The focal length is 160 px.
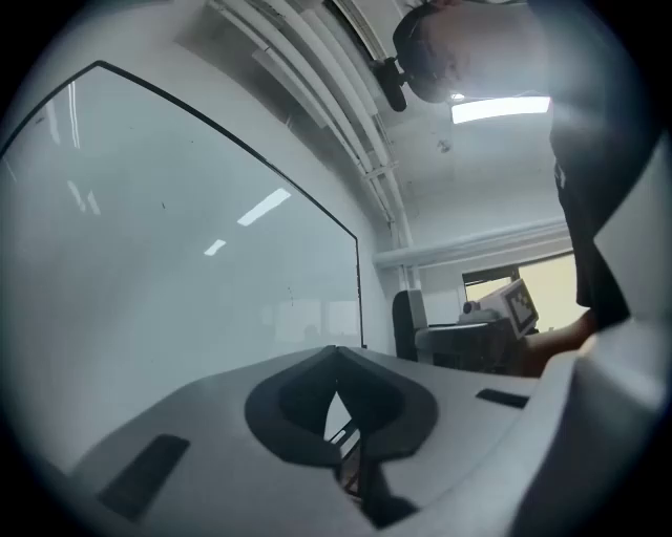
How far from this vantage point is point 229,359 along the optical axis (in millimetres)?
244

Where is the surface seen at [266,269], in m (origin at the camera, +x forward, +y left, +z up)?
(0.364, 0.171, -0.002)

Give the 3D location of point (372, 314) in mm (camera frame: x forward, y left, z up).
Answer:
(1802, -415, -544)

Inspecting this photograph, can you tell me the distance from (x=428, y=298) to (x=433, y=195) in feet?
5.705

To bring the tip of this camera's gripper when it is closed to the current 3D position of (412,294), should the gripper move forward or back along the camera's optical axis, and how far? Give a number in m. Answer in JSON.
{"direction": "forward", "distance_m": 0.067}

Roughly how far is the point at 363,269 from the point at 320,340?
1.406m

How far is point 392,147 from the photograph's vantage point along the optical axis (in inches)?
69.80

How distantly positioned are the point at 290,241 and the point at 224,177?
0.241 m

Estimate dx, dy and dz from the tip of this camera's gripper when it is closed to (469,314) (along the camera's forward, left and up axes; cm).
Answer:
(8.3, -19.2, -1.6)

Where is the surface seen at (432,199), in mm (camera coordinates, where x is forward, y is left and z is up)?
(2338, -1615, 1166)

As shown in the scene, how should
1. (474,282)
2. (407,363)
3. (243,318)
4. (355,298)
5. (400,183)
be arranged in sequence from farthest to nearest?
(400,183), (474,282), (355,298), (243,318), (407,363)

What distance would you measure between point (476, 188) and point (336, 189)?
2.460 m

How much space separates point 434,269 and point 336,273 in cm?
211.9

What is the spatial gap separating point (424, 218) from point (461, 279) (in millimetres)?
1107

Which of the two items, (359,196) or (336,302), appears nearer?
(336,302)

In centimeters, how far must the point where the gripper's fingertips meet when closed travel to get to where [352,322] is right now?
61.0

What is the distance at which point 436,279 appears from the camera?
2.133 meters

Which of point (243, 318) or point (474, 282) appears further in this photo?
point (474, 282)

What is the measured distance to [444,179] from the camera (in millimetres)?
2181

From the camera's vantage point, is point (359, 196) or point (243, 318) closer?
point (243, 318)

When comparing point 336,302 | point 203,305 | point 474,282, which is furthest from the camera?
point 474,282

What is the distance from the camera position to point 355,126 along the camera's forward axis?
129.4 centimetres

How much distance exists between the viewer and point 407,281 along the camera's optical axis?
7.204 feet

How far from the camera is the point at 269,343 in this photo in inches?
12.91

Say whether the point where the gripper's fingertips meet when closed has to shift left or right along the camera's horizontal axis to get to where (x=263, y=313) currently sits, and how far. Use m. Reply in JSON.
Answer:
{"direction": "left", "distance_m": 0.176}

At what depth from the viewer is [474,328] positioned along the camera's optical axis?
0.139 metres

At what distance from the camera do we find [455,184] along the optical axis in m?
2.202
